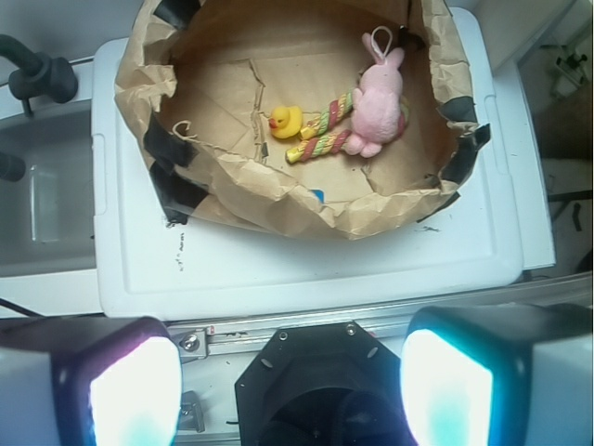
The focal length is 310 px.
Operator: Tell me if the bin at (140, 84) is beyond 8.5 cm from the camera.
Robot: yes
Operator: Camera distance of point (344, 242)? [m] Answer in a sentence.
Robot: From the lens, point (344, 242) is about 0.291 m away.
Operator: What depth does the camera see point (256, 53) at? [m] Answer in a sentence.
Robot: From the viewpoint of this photo, point (256, 53) is 0.308 m away.
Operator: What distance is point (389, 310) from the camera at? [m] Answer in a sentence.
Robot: From the lens, point (389, 310) is about 0.286 m away.
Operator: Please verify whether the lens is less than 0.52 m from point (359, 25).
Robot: yes
